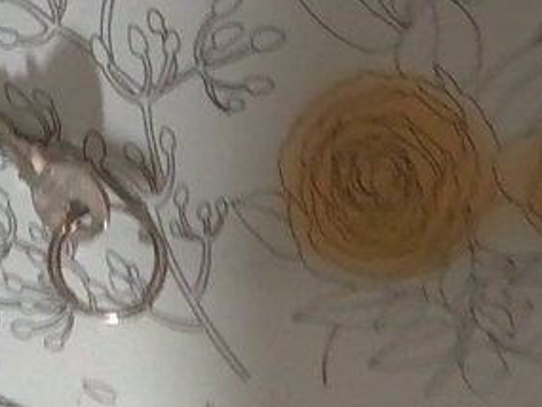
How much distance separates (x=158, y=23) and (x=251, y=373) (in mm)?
69

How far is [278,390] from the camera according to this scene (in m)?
0.15

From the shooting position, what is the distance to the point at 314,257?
0.14 meters

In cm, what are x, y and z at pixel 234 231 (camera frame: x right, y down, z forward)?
(-0.7, 0.5, 14.2)

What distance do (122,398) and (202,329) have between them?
0.02m

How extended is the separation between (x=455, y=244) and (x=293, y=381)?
1.59 inches

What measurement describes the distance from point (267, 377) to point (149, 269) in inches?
1.23

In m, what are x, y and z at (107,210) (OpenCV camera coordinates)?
(-0.031, 0.001, 0.139)

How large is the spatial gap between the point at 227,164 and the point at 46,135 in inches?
1.36

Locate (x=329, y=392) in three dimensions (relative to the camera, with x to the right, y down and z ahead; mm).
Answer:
(11, 37, 148)

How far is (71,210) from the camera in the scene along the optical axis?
0.454ft

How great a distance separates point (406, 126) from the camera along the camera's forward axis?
14.1 centimetres

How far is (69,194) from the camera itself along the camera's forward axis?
0.14 metres

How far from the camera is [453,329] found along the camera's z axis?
0.15 m

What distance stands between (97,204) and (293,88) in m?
0.04

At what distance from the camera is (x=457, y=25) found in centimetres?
13.9

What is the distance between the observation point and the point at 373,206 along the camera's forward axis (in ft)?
0.47

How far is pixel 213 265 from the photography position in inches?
5.60
